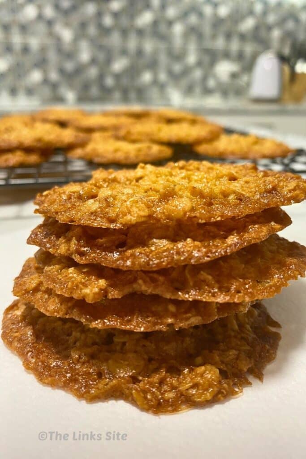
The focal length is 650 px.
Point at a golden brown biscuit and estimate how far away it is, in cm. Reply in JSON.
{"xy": [157, 240], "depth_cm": 19.2}
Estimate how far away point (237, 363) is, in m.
0.20
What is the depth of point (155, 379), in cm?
19.2
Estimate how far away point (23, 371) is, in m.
0.20
